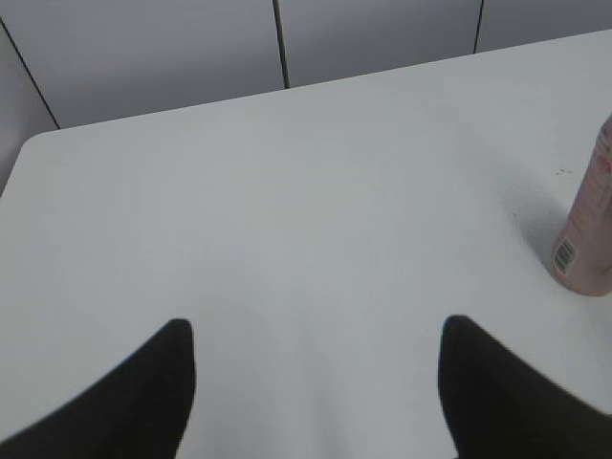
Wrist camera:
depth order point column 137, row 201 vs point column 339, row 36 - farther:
point column 339, row 36
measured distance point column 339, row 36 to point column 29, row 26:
44.6 centimeters
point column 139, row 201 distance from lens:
54.7 centimeters
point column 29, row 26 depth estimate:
64.9 centimeters
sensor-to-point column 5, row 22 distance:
64.3 centimeters
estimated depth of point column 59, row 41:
67.0 centimeters
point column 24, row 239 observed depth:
51.7 centimeters
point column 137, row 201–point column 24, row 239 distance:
12.3 centimeters
